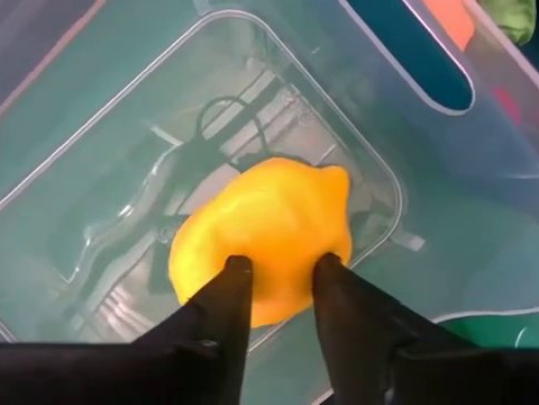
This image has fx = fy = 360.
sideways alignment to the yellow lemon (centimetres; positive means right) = -0.4
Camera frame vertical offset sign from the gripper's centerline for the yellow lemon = up
